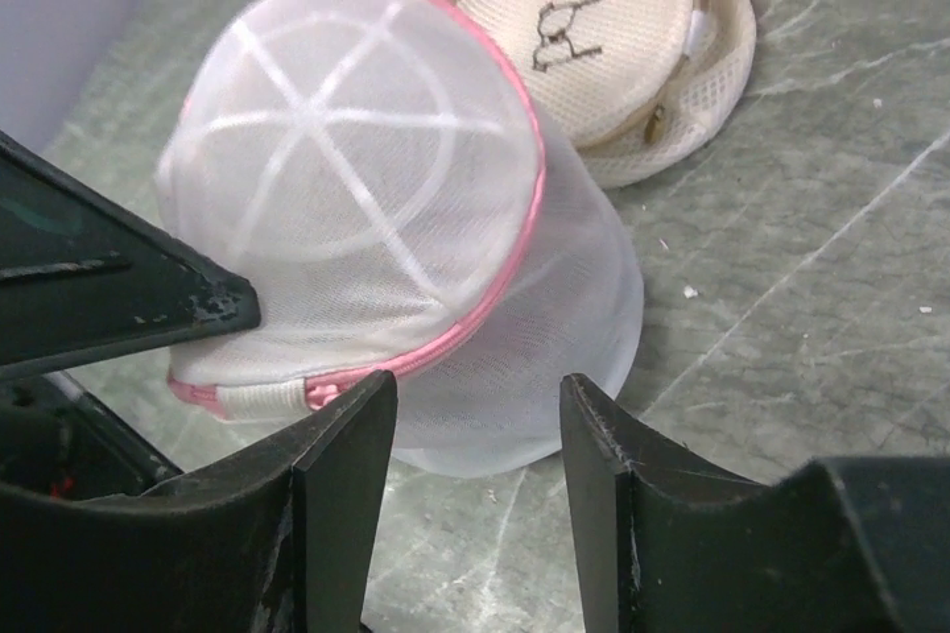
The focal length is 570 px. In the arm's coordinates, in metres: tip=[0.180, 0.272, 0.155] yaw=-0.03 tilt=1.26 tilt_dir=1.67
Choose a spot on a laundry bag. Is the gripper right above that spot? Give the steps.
Laundry bag: pixel (371, 177)
Going straight down, the gripper lands at: (607, 453)
Error right in the picture: about -0.031 m
Error up in the picture: about 0.065 m
Picture right, in the arm's axes = (cos(yaw), sin(yaw)) = (cos(-0.03), sin(-0.03)) = (1.000, -0.030)
Picture up, in the arm's axes = (-sin(yaw), cos(yaw)) = (0.030, 1.000)
Move = error right * picture right + error up * picture up = -0.031 * (1.000, -0.030) + 0.065 * (0.030, 1.000) = (-0.029, 0.066) m
Goal = tip + move = (0.180, 0.272) + (-0.029, 0.066) = (0.151, 0.338) m
Length of the move = sqrt((-0.029)^2 + 0.066^2) = 0.072 m
Lined up (within 0.02 m)? 0.072 >= 0.02, so no
